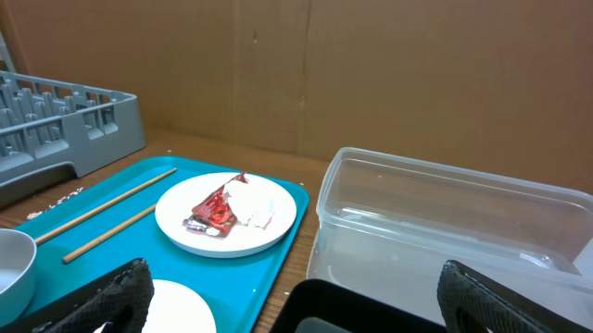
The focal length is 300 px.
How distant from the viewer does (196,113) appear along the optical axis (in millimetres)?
679

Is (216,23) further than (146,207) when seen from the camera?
Yes

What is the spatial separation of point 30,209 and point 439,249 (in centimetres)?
50.0

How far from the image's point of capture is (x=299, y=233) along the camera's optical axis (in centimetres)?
40.4

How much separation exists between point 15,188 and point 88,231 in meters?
0.14

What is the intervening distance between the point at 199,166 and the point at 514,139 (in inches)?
21.77

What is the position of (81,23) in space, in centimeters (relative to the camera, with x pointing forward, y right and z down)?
(67.2, -48.0, -32.0)

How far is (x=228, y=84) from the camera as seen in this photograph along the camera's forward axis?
62.7 centimetres

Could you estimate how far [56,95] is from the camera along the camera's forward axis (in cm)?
63.4

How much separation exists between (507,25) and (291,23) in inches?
13.64

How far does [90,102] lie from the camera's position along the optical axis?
2.002ft

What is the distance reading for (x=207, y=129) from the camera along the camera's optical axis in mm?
690

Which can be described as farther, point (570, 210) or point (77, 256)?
point (570, 210)

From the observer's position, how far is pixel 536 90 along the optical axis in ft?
1.58

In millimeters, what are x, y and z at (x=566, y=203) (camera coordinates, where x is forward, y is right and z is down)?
(370, 338, 48)

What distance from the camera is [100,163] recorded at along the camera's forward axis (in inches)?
20.36

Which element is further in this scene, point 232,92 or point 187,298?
point 232,92
